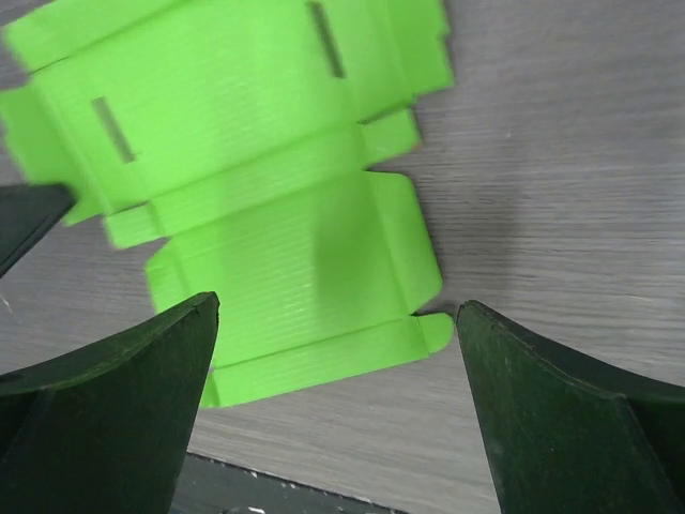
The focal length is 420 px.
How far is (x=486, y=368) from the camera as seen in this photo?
0.393 ft

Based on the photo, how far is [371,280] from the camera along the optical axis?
212 millimetres

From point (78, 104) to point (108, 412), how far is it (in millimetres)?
196

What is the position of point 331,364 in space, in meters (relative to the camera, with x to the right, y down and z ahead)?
(-0.007, 0.058, 0.223)

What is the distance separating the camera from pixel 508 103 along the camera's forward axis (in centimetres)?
18.5

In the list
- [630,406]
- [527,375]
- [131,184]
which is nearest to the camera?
[630,406]

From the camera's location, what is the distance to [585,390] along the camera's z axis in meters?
0.072

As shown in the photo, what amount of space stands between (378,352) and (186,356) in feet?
0.385

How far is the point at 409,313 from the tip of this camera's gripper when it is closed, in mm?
73

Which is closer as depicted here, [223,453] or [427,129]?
[427,129]

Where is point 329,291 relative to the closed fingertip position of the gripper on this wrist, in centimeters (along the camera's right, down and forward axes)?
(-0.5, 0.0, 6.8)

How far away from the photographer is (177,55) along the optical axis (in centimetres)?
20.3

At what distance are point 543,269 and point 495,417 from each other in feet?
0.337

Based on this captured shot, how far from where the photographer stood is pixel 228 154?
214 mm

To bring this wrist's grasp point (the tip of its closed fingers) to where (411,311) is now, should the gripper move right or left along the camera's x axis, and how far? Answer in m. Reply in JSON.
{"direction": "right", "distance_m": 0.037}

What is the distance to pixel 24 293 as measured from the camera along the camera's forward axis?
0.347 meters

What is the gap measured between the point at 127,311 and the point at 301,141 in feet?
0.634

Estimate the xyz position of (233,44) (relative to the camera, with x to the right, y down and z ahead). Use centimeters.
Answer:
(-5.3, -10.1, 19.9)

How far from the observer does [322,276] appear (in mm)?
217

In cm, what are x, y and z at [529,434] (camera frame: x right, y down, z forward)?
(4.1, 4.0, 9.3)

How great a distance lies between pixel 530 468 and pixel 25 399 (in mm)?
97

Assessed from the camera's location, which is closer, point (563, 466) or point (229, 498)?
point (563, 466)

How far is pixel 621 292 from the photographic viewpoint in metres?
0.184

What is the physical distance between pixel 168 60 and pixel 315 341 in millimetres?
159

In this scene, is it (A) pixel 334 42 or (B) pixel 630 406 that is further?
(A) pixel 334 42

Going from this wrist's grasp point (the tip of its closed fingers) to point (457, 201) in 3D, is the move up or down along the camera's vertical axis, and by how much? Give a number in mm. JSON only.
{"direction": "up", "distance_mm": 44}

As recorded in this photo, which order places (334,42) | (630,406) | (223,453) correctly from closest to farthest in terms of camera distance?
(630,406)
(334,42)
(223,453)
